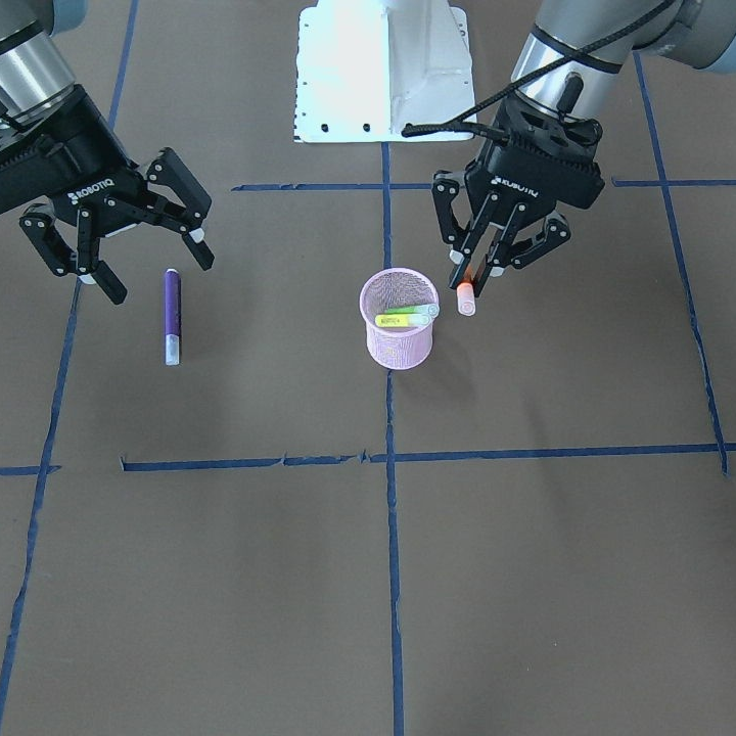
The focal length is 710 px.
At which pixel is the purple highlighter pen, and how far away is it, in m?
(173, 303), 0.896 m
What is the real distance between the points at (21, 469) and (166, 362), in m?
0.20
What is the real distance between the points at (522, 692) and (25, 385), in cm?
67.7
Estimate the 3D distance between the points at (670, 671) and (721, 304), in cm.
46.9
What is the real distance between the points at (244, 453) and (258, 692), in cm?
25.9
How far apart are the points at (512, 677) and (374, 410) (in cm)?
33.6
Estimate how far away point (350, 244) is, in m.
0.96
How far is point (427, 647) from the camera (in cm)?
74.9
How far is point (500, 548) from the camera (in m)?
0.79
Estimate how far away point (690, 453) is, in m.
0.85
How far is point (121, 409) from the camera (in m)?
0.84
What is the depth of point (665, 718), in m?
0.73
